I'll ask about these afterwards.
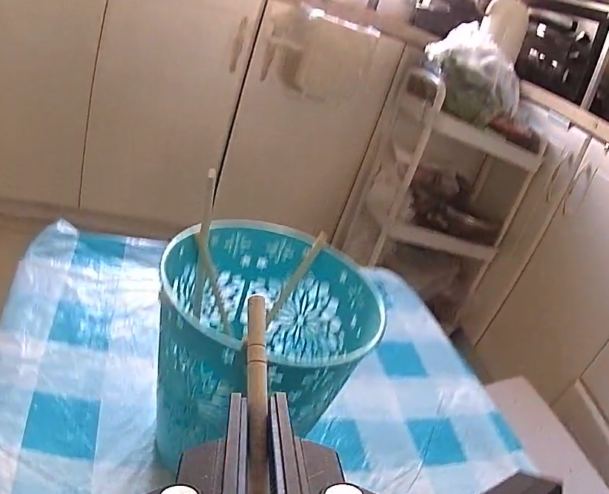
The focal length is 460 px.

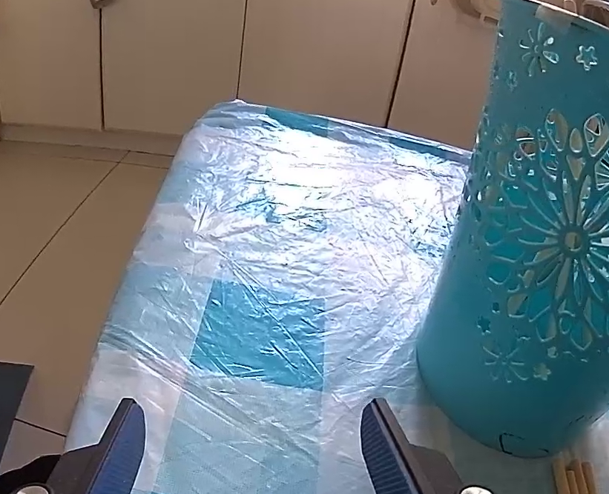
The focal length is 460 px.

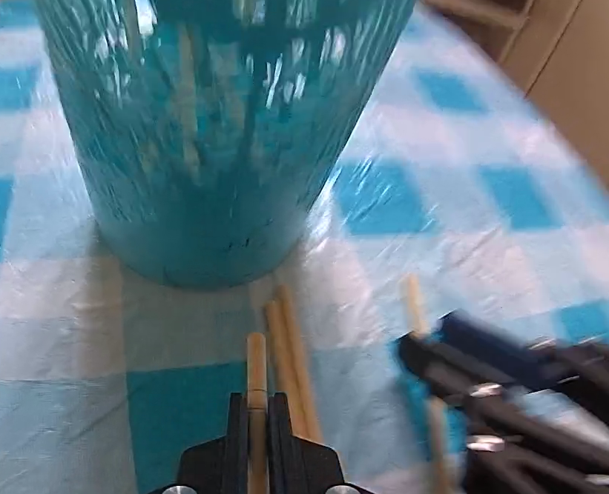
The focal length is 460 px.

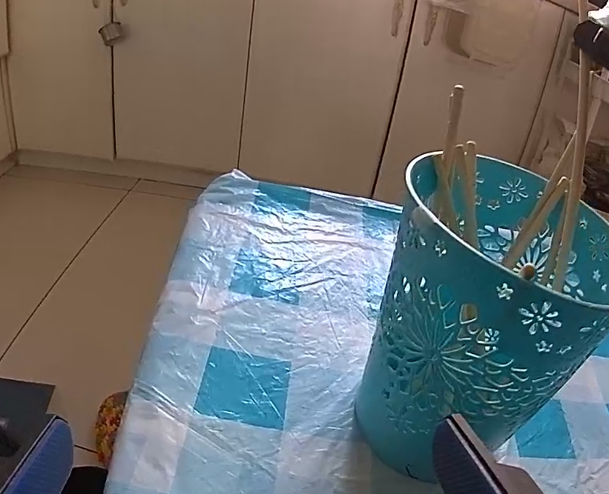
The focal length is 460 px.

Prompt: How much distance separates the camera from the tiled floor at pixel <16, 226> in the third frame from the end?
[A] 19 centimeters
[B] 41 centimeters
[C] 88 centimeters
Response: [C] 88 centimeters

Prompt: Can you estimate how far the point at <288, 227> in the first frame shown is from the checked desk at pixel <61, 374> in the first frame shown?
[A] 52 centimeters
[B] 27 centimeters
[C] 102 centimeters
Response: [C] 102 centimeters

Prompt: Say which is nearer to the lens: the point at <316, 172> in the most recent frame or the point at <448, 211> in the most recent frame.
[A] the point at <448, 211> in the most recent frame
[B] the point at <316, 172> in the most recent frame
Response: [A] the point at <448, 211> in the most recent frame

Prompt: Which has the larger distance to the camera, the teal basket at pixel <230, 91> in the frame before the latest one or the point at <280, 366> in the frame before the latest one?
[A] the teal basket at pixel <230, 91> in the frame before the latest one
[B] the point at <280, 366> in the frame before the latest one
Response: [B] the point at <280, 366> in the frame before the latest one

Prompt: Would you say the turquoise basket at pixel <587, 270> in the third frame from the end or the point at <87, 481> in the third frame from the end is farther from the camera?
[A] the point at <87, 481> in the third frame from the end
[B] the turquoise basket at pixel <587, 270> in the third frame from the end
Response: [B] the turquoise basket at pixel <587, 270> in the third frame from the end

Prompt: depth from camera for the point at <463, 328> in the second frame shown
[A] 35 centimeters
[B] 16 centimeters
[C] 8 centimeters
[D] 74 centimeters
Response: [B] 16 centimeters

